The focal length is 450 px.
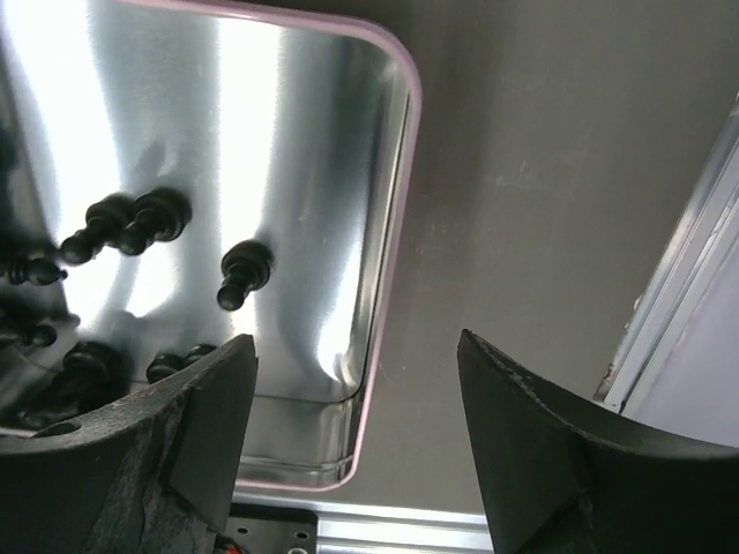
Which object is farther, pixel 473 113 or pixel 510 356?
pixel 510 356

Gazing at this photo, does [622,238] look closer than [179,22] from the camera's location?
No

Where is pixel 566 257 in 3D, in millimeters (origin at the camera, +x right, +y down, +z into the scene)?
(88, -10, 201)

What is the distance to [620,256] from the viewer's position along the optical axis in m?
0.20

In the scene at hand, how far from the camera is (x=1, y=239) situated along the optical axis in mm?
199

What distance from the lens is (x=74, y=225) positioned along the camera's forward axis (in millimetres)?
195

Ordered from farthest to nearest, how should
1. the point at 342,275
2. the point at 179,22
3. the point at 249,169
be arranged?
1. the point at 342,275
2. the point at 249,169
3. the point at 179,22

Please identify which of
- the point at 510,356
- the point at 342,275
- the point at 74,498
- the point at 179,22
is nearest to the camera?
the point at 74,498

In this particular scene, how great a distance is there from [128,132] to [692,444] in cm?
19.5

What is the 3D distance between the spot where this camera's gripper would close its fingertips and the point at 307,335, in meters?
0.08

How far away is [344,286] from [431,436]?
0.379 feet

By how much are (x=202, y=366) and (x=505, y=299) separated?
148mm

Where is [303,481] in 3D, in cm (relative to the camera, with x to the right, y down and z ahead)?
(-3.0, 9.0, 20.1)

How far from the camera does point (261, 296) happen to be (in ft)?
0.69

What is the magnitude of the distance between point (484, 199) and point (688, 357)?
0.19 meters

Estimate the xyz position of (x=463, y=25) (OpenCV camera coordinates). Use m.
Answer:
(0.033, -0.089, 0.156)

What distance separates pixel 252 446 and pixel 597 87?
8.37 inches

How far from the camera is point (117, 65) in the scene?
0.16 metres

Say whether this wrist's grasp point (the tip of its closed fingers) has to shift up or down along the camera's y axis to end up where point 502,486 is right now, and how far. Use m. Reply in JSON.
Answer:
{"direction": "down", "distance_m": 0.026}

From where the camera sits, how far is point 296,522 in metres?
0.30

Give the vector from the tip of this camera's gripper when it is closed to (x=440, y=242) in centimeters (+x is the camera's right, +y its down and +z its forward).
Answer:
(3.5, -3.7, 5.0)

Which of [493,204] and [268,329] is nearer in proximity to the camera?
[493,204]

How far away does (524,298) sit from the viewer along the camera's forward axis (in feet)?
0.70

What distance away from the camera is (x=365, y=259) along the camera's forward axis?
199mm

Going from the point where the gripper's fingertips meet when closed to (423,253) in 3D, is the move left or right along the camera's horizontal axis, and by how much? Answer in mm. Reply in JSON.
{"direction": "right", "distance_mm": 28}

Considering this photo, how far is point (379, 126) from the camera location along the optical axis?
17.1 cm

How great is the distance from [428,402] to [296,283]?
103mm
